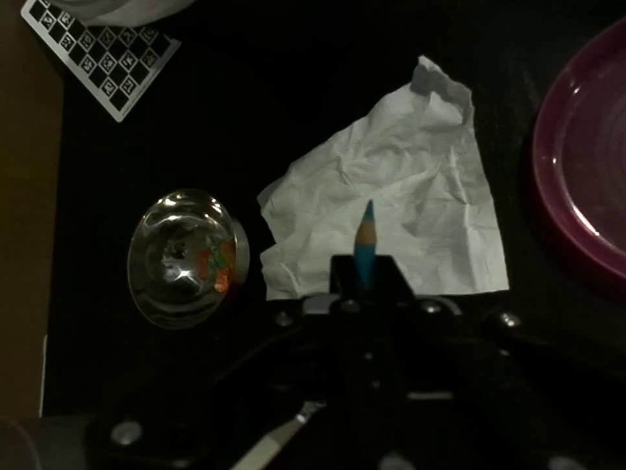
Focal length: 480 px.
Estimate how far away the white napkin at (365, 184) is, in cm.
40.7
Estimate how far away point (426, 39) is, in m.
0.388
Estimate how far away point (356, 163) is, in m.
0.400
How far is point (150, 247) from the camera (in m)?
0.425
